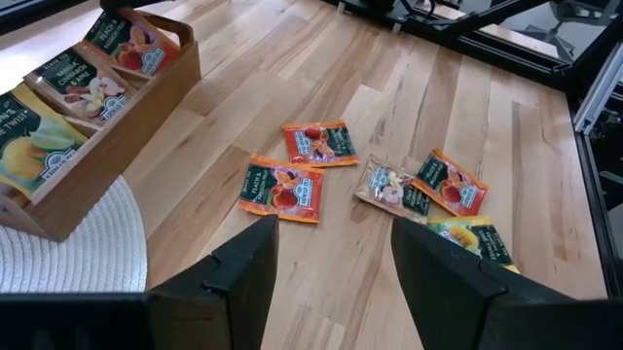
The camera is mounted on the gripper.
Would denying that the yellow tea packet at column 42, row 141 is to the right of the yellow-green packet at column 470, row 231 be a mistake?
[1] no [2] yes
1
Someone faces the lens and wants the orange-red tea packet at column 282, row 188. Starting from the yellow-green packet at column 470, row 231, which way should they reach, their left or right?
[1] left [2] right
2
Suppose the yellow tea packet at column 42, row 141 is pushed on its right side, camera view. Does it slide toward the orange-red tea packet at column 282, row 188?
[1] no [2] yes
1
